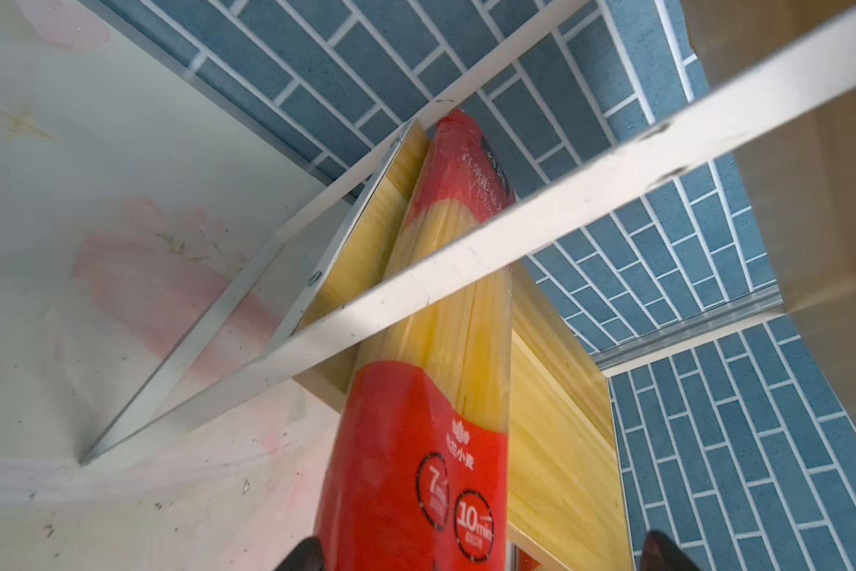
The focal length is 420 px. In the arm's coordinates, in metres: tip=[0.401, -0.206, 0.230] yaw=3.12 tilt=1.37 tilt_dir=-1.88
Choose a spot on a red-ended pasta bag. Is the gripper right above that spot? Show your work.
Red-ended pasta bag: at (415, 482)
Where the gripper would land: (382, 561)
Gap right in the image ≈ 0.006 m
Gap up in the image ≈ 0.020 m
Image right, in the arm's axes = (cos(yaw), sin(yaw)) = (cos(3.12), sin(3.12)) = (-1.000, 0.022)
Image up, in the arm's axes = (-sin(yaw), cos(yaw)) = (-0.022, -1.000)
Move = gap right × image right + gap up × image up = 0.006 × (-1.000, 0.022) + 0.020 × (-0.022, -1.000) = (-0.006, -0.020) m
Target = tip + move = (0.401, -0.206) + (-0.006, -0.020) = (0.395, -0.226) m
Distance to move = √((-0.006)² + (-0.020)²) = 0.021 m
Lined up (within 0.02 m)? 0.021 ≥ 0.02, so no
